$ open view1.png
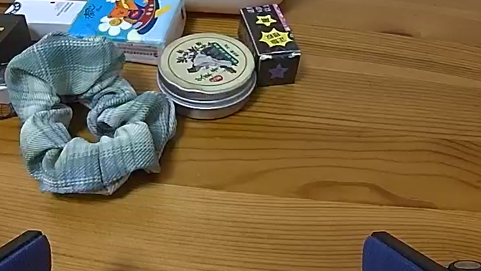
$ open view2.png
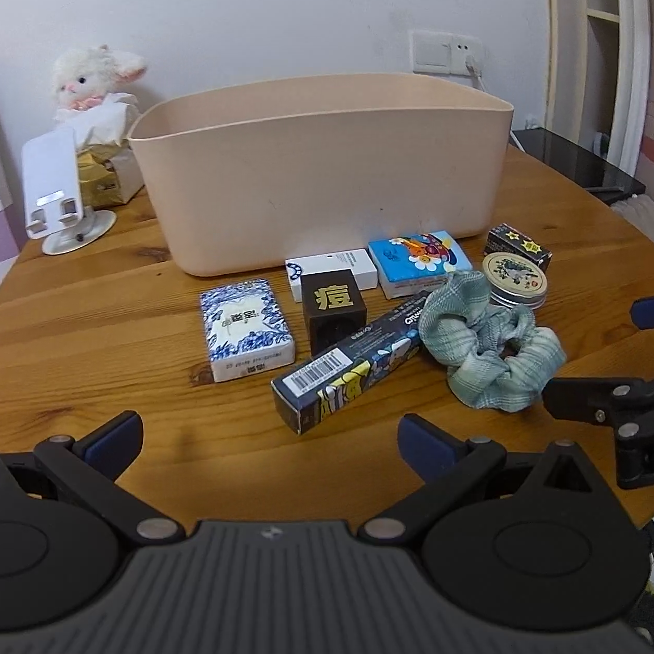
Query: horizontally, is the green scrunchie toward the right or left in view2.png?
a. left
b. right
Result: b
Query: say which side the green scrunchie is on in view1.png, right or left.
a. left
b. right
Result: a
